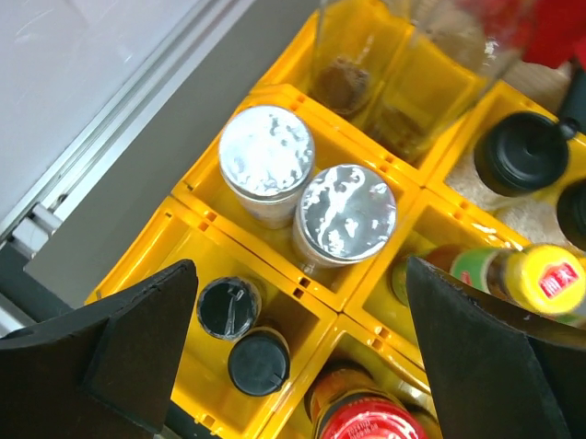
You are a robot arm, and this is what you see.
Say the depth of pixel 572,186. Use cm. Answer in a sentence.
Looking through the camera, pixel 572,186 is about 27 cm away.
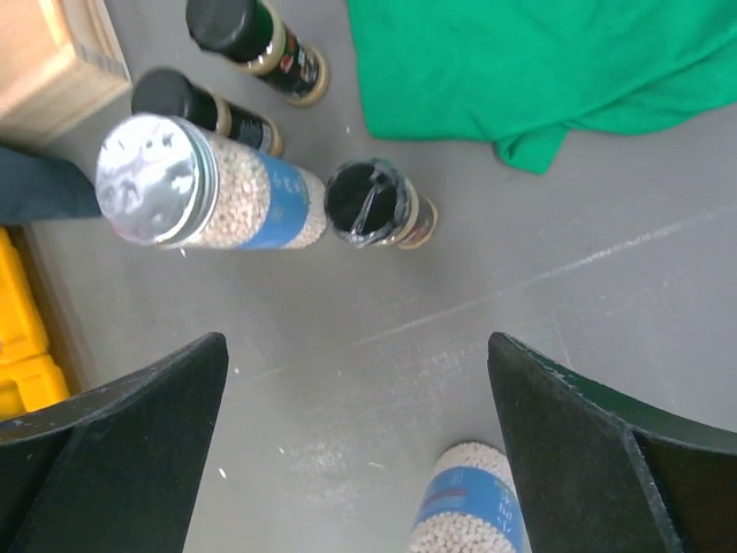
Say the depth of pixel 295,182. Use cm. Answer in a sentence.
Looking through the camera, pixel 295,182 is about 27 cm away.
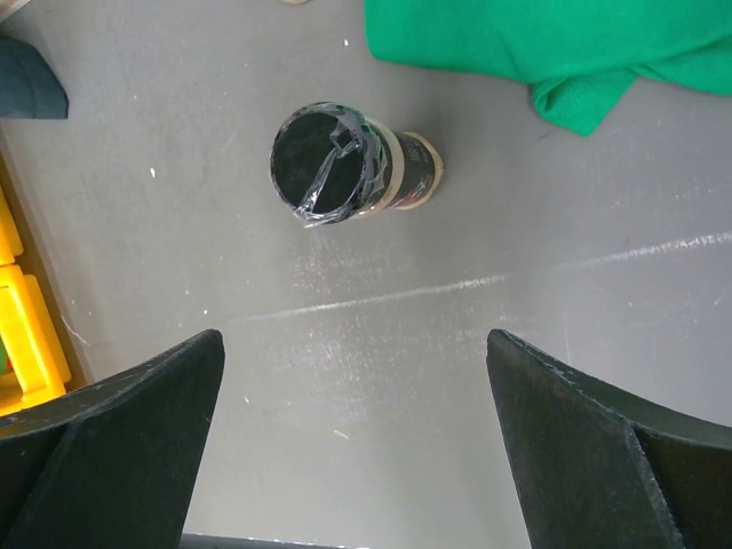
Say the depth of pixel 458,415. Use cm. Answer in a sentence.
Looking through the camera, pixel 458,415 is about 27 cm away.
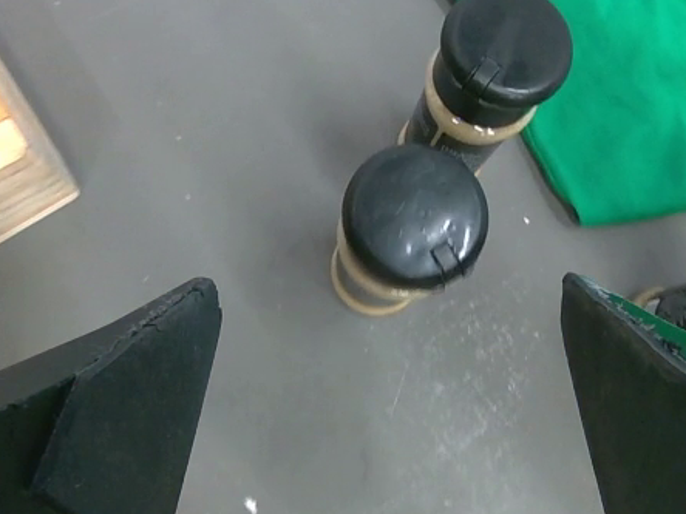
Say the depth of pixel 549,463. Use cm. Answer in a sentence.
Looking through the camera, pixel 549,463 is about 26 cm away.
